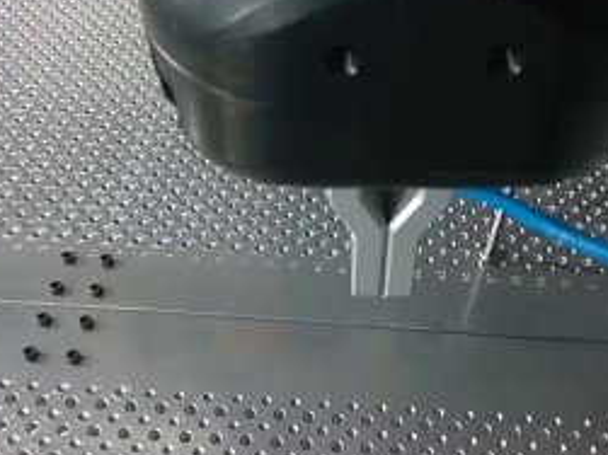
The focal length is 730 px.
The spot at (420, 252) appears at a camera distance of 61 cm.
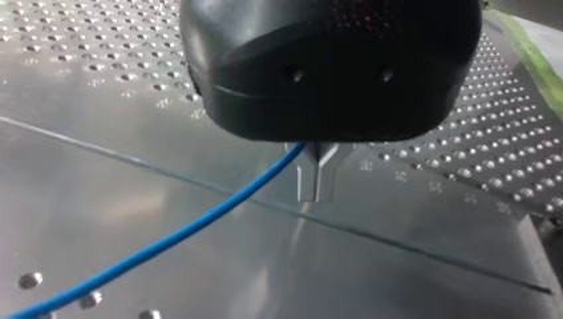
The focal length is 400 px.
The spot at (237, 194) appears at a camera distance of 17 cm.
